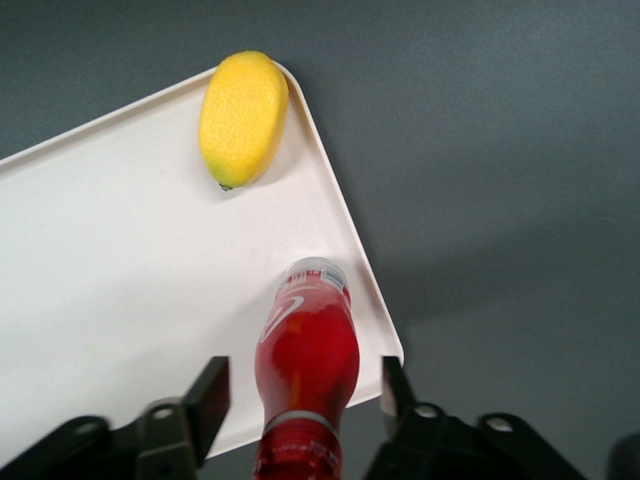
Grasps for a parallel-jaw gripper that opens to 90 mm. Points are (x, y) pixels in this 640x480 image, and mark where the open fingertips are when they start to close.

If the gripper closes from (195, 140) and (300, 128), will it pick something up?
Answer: Yes

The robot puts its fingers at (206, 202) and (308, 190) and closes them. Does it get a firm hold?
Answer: No

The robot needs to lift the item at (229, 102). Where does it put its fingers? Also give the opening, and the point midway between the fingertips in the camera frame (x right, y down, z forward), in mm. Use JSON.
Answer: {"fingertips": [[194, 112], [298, 142]], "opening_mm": 69, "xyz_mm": [-50, -73, 247]}

